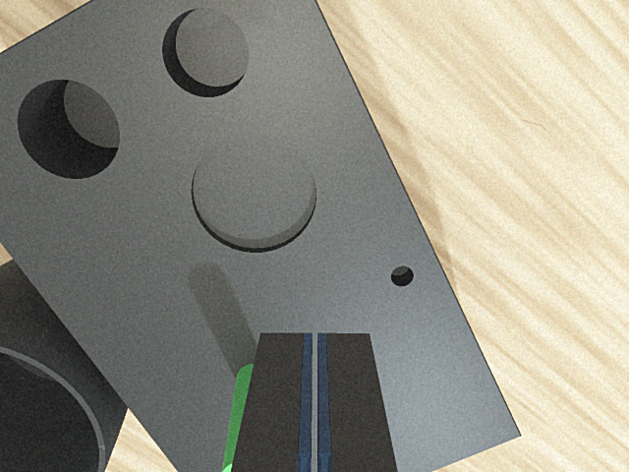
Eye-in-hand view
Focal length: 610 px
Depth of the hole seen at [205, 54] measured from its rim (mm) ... 19
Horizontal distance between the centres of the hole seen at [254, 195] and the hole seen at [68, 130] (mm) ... 53
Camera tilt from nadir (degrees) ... 22
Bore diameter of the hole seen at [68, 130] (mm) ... 27
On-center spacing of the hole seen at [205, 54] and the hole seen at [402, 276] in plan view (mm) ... 85
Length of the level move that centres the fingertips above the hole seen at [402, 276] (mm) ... 33
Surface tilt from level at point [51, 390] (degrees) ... 82
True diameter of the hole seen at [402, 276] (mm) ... 7
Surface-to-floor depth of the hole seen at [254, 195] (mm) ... 4
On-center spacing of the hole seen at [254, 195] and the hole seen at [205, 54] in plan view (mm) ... 41
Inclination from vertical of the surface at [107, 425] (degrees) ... 0
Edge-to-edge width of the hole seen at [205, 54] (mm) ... 22
